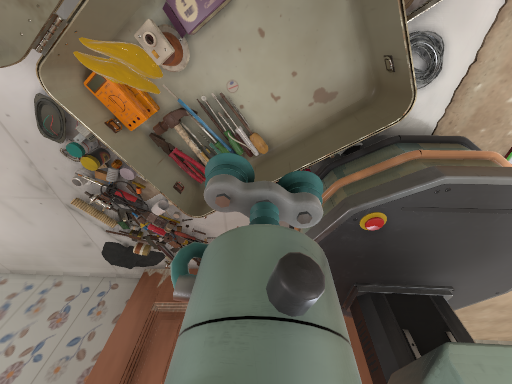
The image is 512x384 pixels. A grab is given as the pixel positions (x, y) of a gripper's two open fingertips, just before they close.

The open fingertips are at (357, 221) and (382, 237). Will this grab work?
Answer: No

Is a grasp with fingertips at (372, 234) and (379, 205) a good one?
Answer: Yes

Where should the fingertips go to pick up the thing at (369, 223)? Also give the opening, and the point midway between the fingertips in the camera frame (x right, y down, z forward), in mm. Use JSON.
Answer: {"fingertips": [[371, 210], [372, 232]], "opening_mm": 63, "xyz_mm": [219, 57, 374]}

